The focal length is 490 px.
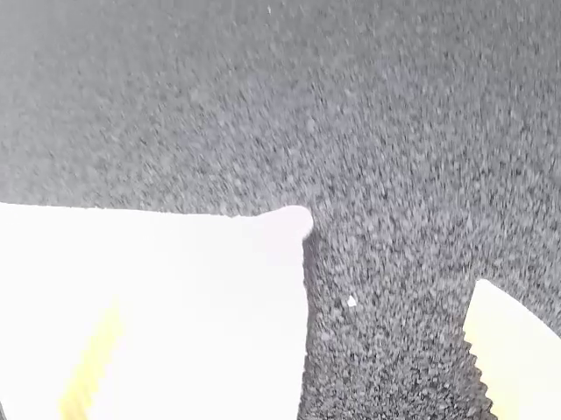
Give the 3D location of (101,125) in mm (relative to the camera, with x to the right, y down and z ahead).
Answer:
(-93, -47, 224)

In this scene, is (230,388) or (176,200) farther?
(176,200)

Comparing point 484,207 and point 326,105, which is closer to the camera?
point 484,207

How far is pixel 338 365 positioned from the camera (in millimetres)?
137

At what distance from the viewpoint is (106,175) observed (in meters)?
0.20

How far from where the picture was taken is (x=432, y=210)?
0.15 meters

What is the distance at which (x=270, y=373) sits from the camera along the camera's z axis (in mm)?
142

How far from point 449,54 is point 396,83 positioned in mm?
29

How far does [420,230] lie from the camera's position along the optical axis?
0.15m

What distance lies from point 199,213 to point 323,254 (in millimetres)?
51

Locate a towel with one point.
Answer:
[201,297]

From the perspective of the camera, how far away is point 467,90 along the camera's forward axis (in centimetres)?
17.1

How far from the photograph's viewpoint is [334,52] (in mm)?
201

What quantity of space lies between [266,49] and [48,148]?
0.13m

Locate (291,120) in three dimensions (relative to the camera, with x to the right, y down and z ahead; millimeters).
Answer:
(2, -39, 188)

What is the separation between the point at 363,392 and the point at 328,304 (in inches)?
1.20

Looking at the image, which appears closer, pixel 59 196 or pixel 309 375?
pixel 309 375

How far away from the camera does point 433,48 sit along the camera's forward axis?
186mm
